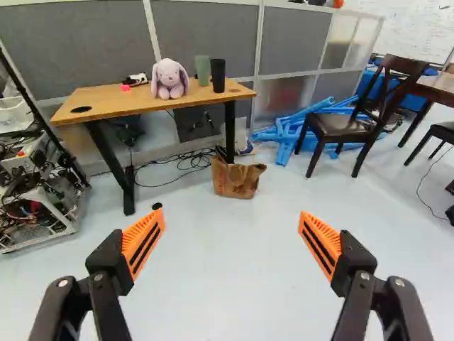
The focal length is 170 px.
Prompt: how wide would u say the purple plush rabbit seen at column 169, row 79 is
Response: 0.188 m wide.

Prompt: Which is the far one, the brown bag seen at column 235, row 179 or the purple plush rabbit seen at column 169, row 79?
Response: Probably the brown bag.

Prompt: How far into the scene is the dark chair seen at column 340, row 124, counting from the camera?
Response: Its depth is about 1.372 m.

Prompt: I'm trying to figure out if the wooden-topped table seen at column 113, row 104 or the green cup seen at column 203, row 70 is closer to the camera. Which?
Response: That's the wooden-topped table.

